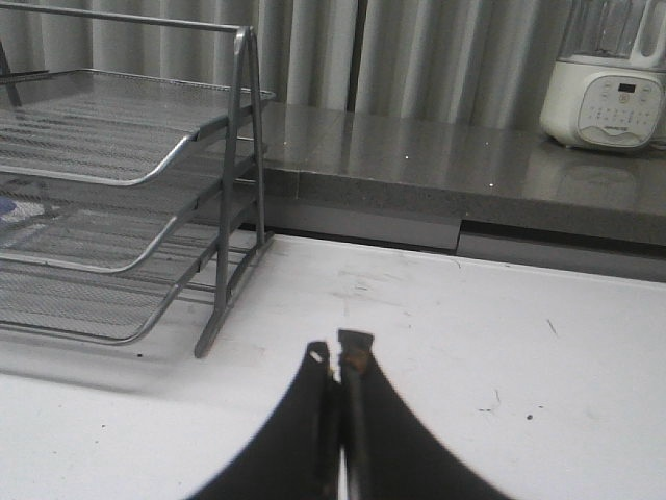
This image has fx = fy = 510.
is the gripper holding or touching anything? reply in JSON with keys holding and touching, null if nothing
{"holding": null, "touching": null}
Estimate, in the real 3D scene, the distance from the rack at column 103, row 177 to the white appliance at column 612, row 88.
87.5 centimeters
Where along the depth axis is the white appliance at column 612, row 88, counting from the camera?
90.4 centimeters
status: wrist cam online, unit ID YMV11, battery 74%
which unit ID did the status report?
The unit ID reported is YMV11.
The rack at column 103, row 177 — depth?
36.6 centimeters
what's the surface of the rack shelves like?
fine wire mesh
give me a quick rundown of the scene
A worn white tabletop fills the foreground, with a tiered metal mesh rack on the left. Behind it is a raised dark, shiny surface with a white appliance at the right end, and pale curtain-like folds hang in the background.
